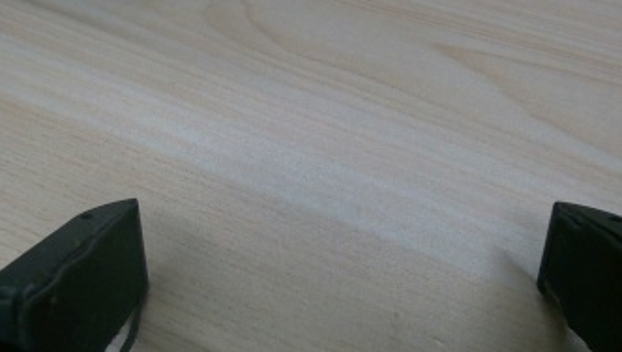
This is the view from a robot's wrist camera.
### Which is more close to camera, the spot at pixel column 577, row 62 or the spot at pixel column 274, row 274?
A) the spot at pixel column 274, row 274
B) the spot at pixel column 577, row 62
A) the spot at pixel column 274, row 274

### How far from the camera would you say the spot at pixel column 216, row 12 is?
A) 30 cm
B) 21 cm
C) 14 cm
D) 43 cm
C) 14 cm

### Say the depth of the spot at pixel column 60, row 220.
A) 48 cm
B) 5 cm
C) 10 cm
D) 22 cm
C) 10 cm

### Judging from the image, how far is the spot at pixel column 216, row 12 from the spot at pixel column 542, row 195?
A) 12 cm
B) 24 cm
A) 12 cm

